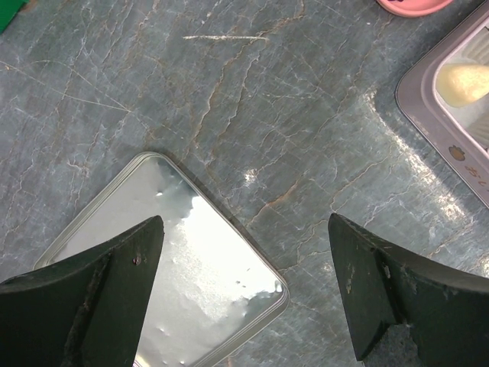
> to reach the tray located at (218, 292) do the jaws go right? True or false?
False.
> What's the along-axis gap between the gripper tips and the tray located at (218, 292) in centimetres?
1.8
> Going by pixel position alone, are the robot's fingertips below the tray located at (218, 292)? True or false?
False.
